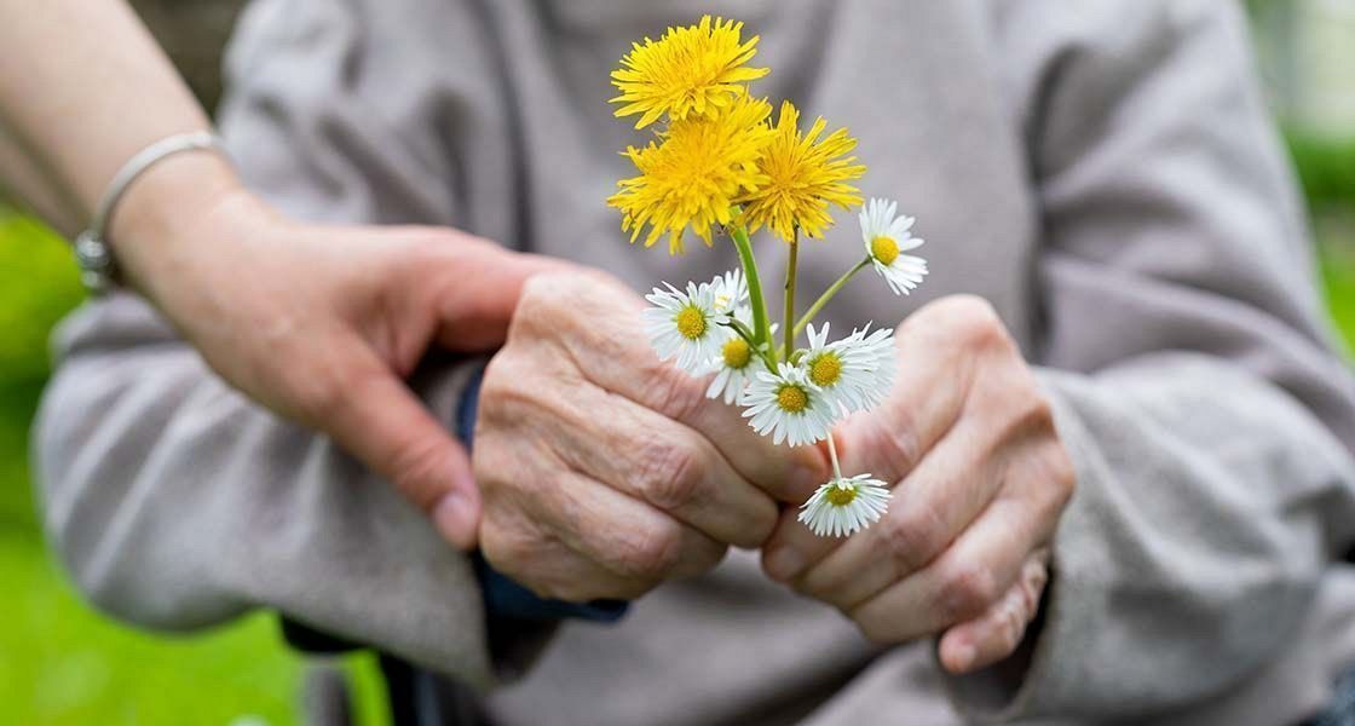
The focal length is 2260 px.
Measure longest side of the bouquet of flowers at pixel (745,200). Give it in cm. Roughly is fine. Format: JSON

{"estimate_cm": 12}

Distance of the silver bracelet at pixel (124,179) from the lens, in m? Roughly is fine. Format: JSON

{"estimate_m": 0.69}

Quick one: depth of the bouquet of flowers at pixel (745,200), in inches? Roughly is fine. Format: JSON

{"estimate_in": 20}

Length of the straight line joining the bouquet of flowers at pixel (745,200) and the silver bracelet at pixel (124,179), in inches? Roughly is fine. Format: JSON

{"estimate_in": 10}

